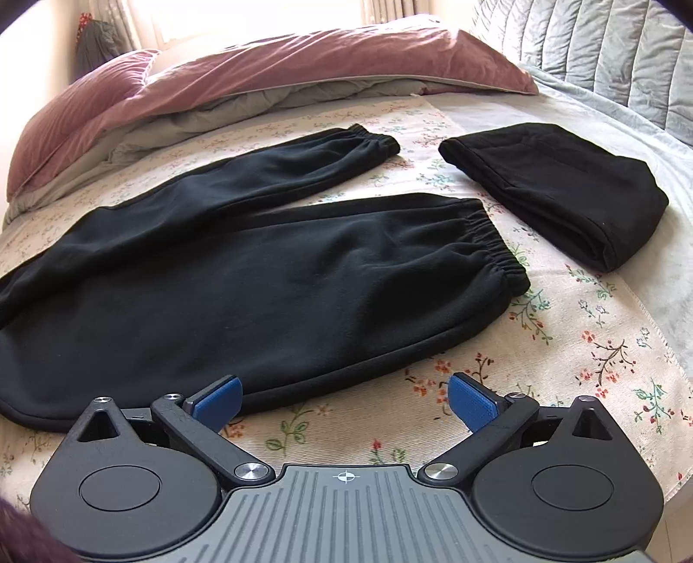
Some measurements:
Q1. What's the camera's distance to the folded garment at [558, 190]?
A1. 28 centimeters

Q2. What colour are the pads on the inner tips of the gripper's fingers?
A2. Blue

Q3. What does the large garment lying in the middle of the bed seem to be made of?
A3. It seems to be made of a soft, thick knit fabric, like sweatshirt material.

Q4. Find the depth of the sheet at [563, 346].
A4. 18 centimeters

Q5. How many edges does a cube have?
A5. A cube has twelve edges.

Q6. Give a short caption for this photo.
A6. Robot gripper facing clothes on a bed

